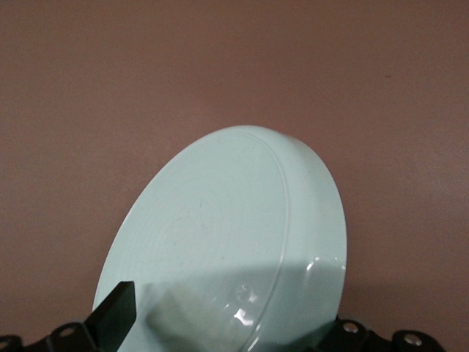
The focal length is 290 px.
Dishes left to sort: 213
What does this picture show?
A pale mint-coloured round dish, seen from its underside, sits near two black gripper fingers against a plain brown surface.
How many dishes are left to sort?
213 dishes.
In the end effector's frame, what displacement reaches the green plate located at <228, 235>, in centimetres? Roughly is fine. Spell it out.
Right by one centimetre, up by four centimetres, back by two centimetres
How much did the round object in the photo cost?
Can't tell from the photo.
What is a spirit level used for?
It is used to check whether a surface is perfectly horizontal or vertical.
